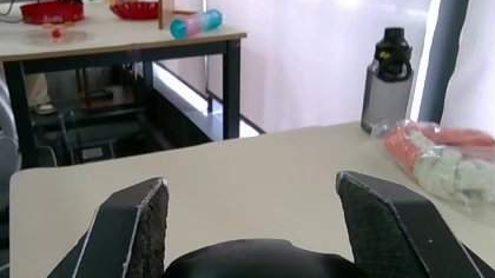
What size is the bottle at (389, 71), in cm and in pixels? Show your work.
Physical size ≈ 17.9 cm
Edges: (384, 120), (395, 28)
Size in the image = √((395 − 384)² + (120 − 28)²) = 93 px
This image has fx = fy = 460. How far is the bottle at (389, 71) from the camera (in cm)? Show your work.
Distance = focal length × physical size / size in the image = 460 × 17.9 / 93 = 88.5 cm
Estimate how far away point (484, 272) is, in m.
0.062
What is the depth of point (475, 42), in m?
0.976
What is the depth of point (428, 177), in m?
0.710
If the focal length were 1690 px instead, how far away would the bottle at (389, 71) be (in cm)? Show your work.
Distance = focal length × physical size / size in the image = 1690 × 17.9 / 93 = 325.3 cm
